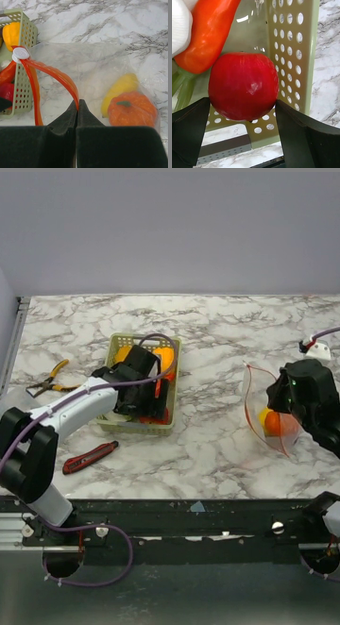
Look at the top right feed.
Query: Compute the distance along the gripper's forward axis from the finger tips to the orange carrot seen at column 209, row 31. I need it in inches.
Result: 1.2 inches
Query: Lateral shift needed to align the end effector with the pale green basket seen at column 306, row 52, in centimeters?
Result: right: 5.6 centimeters
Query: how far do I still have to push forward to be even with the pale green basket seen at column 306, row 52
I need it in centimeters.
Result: 1.2 centimeters
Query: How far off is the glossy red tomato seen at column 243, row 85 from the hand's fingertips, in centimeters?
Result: 3.7 centimeters
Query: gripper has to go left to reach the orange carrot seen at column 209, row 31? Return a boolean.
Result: true
